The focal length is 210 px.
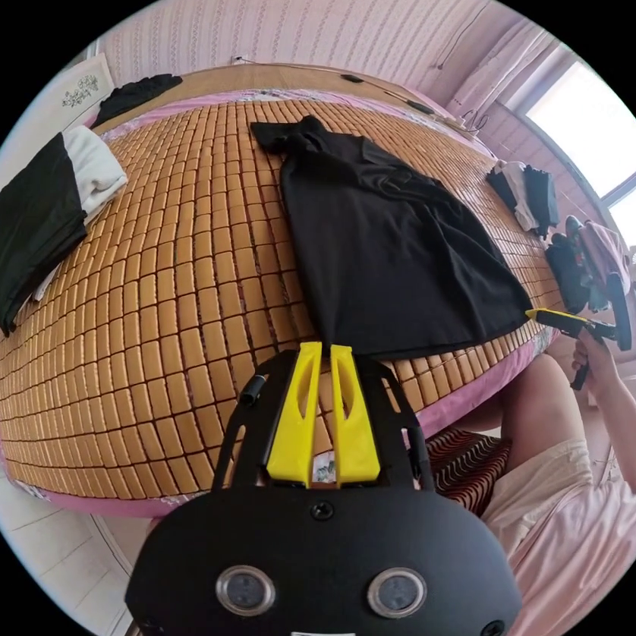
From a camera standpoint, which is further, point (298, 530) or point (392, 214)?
point (392, 214)

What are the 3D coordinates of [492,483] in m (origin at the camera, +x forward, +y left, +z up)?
(0.224, -0.313, -0.288)

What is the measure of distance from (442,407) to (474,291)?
0.21 meters

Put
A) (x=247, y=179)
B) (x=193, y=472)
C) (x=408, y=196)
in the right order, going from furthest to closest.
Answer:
1. (x=408, y=196)
2. (x=247, y=179)
3. (x=193, y=472)

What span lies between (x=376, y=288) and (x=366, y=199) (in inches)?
7.04

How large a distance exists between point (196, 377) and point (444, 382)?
1.044 ft

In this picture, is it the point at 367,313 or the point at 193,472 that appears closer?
the point at 193,472

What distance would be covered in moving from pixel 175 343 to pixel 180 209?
21.7 centimetres

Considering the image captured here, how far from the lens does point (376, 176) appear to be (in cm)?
37.4

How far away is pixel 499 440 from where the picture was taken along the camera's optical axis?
302mm

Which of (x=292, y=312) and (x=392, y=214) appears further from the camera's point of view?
(x=392, y=214)

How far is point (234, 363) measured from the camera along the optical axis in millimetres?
217

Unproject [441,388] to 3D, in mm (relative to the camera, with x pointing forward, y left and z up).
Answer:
(256, -173, -96)

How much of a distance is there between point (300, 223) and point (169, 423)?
299mm

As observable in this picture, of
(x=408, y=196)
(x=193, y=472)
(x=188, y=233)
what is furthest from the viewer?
(x=408, y=196)

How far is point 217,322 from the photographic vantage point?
0.23m

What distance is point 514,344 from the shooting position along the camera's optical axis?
1.045ft

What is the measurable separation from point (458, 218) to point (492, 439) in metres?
0.49

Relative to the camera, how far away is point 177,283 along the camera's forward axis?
0.23 metres

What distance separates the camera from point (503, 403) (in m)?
0.37

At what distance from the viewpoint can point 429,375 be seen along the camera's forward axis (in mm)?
261

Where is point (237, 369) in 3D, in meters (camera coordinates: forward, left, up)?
(0.215, 0.087, -0.054)

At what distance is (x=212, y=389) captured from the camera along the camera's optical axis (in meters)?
0.20
